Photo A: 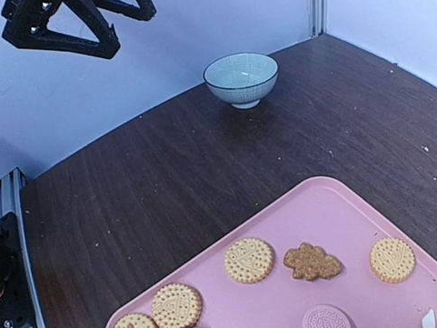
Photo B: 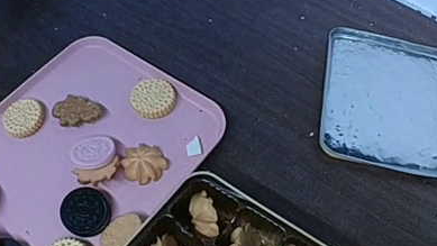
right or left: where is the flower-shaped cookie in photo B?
left
